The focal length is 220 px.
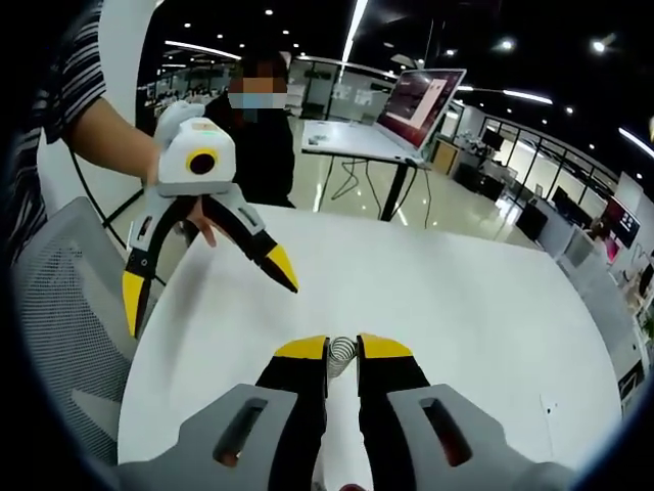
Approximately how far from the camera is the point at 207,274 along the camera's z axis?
0.272m

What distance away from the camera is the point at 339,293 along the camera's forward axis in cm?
29.8

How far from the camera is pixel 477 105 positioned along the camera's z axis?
3.978 metres

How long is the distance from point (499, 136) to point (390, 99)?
439.0 cm

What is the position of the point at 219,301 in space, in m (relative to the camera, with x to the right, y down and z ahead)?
(-0.150, 0.075, 0.243)

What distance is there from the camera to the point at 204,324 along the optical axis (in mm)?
211

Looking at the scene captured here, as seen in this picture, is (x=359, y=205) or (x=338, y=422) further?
(x=359, y=205)

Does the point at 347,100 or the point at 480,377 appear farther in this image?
the point at 347,100

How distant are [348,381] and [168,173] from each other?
0.265 metres

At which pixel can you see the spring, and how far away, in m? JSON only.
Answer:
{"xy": [342, 354], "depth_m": 0.113}

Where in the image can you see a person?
(257, 134)

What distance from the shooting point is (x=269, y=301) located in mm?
264

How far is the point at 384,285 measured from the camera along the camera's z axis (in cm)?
32.5

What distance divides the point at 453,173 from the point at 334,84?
337.9 centimetres

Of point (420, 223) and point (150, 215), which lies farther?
point (420, 223)

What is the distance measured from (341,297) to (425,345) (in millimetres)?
134

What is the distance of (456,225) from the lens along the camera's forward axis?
8.096ft

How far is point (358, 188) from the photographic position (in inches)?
102.40

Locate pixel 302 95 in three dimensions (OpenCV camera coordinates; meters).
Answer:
(-0.774, -3.472, 4.223)
